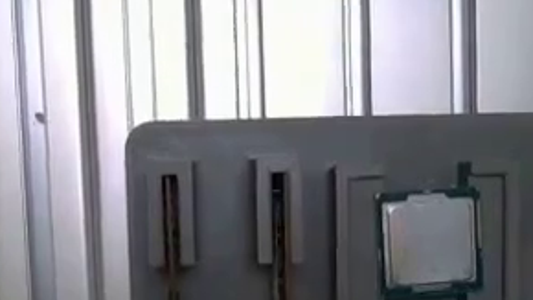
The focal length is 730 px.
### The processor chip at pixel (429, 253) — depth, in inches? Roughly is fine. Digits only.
10

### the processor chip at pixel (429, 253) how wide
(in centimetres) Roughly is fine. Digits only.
3

